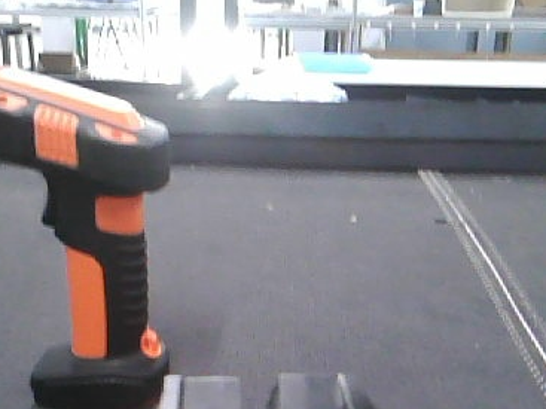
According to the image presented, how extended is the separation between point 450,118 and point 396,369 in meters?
0.532

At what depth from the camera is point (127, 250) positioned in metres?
0.399

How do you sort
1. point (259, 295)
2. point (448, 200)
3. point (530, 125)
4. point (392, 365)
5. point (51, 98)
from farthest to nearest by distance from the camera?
point (530, 125) > point (448, 200) > point (259, 295) > point (392, 365) > point (51, 98)

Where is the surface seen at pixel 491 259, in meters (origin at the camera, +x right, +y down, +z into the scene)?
(0.191, 0.049, 0.652)

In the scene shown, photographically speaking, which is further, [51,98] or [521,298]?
[521,298]

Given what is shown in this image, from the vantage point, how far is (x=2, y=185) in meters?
0.844

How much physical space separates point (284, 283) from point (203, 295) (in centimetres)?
6.9

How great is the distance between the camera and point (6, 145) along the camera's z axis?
1.172 ft

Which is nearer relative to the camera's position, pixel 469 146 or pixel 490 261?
pixel 490 261

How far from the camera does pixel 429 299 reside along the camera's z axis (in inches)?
22.44

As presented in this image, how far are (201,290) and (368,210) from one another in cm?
26.9

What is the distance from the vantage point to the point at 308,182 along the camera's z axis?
883 mm

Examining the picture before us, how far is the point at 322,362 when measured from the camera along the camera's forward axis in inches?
18.65

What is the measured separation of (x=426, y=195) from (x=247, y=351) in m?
0.414

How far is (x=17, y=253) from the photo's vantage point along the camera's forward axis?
0.645m

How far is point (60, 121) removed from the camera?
362mm

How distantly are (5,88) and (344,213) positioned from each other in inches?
18.29

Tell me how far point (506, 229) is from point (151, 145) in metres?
0.462

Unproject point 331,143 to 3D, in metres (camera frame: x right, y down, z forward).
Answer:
(0.074, -0.078, 0.947)

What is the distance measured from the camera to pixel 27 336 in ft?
1.630

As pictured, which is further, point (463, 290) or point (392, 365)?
point (463, 290)

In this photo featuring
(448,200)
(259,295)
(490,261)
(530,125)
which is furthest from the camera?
(530,125)

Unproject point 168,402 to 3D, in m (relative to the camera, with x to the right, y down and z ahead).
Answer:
(-0.015, 0.029, 0.106)
